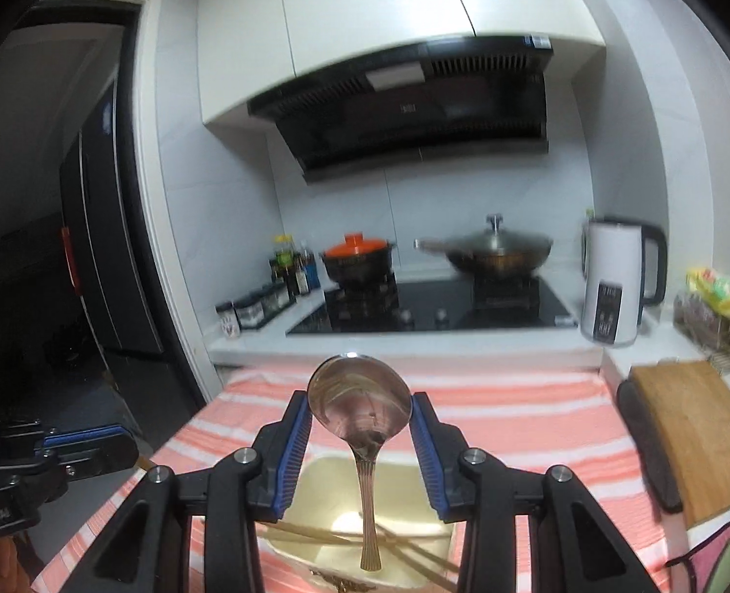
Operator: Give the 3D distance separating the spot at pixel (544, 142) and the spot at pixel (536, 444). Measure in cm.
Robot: Roughly 89.3 centimeters.
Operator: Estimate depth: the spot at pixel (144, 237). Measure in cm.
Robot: Roughly 65.8 centimeters.
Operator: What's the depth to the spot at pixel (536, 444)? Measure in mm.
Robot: Roughly 355 millimeters.
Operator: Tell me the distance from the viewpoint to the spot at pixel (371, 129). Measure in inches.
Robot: Roughly 33.9 inches.
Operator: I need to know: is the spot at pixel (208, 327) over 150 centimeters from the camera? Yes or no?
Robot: No.
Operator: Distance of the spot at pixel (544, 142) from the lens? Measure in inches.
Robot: Roughly 29.7 inches.
